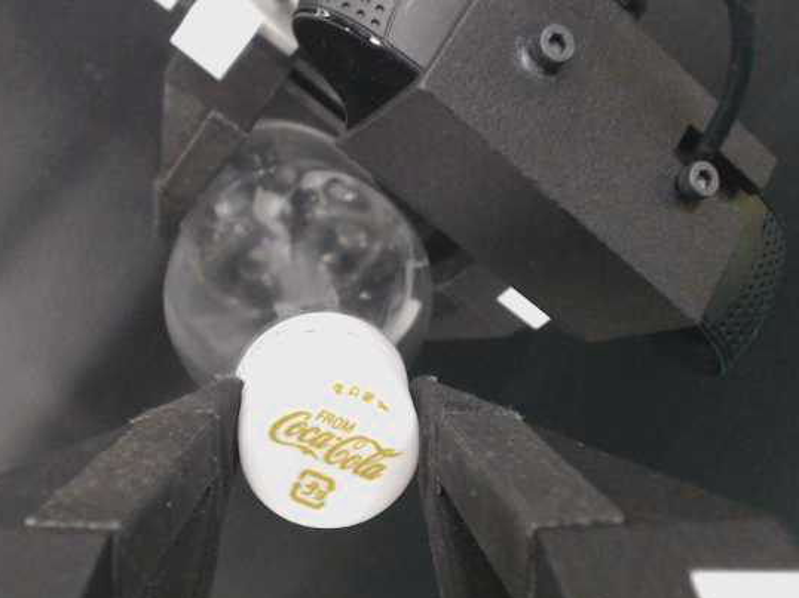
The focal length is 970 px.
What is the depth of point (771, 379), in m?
0.370
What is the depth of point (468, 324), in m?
0.258
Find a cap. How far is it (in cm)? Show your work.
Position in the image: (327, 419)
Opposite edges: (316, 312), (337, 527)
Size in the image = sqrt((337 - 316)^2 + (527 - 312)^2) = 216 px
Real size: about 3.5 cm
Depth = focal length * real size / size in the image = 970 * 3.5 / 216 = 15.7 cm
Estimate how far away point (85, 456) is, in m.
0.109
